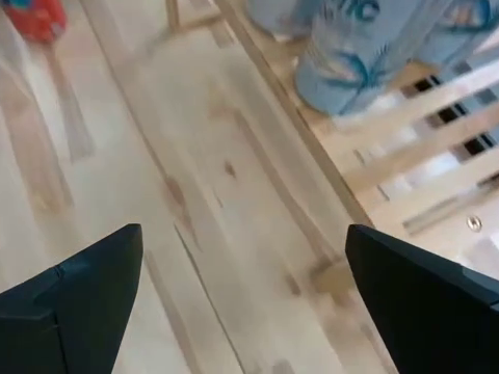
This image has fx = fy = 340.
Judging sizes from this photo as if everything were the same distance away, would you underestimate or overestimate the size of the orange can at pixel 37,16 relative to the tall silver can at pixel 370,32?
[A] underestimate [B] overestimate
[A] underestimate
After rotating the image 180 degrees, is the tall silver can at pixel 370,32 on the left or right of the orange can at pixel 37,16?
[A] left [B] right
[A] left
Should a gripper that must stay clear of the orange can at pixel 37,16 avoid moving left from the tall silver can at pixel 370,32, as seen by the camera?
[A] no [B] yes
[B] yes
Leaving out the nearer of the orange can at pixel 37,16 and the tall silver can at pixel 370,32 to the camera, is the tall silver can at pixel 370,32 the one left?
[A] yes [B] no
[B] no
